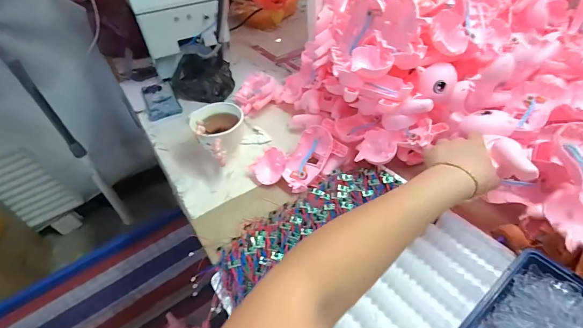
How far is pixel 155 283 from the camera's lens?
1.030m

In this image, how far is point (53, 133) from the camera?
1.229 m

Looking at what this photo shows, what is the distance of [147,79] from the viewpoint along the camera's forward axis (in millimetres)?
920

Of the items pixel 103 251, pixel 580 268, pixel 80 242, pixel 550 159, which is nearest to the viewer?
pixel 580 268

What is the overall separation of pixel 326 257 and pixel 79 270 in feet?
2.767

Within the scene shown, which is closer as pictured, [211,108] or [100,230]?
[211,108]

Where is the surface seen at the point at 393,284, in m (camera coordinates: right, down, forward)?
(0.142, 0.167, 0.423)

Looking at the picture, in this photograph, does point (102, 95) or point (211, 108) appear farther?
point (102, 95)

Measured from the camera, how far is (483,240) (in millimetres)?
443

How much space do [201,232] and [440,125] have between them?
0.448 m

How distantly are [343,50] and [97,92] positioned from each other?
110.0 centimetres

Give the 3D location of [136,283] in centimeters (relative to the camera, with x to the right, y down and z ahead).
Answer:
(-49.7, 38.2, 97.7)

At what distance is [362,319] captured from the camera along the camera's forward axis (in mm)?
392

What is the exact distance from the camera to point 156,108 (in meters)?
0.758

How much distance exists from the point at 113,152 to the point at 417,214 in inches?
57.58

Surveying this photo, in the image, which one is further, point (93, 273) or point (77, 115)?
point (77, 115)

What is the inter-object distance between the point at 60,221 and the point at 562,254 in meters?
1.709

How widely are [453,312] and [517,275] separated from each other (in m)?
0.089

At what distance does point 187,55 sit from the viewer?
2.671 feet

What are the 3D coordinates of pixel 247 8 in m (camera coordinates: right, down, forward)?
(-0.155, -0.549, 1.079)

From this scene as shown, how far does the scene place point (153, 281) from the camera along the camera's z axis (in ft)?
3.337

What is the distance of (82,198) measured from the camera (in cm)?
137.9

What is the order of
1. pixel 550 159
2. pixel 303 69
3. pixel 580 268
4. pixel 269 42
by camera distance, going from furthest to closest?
pixel 269 42
pixel 303 69
pixel 550 159
pixel 580 268
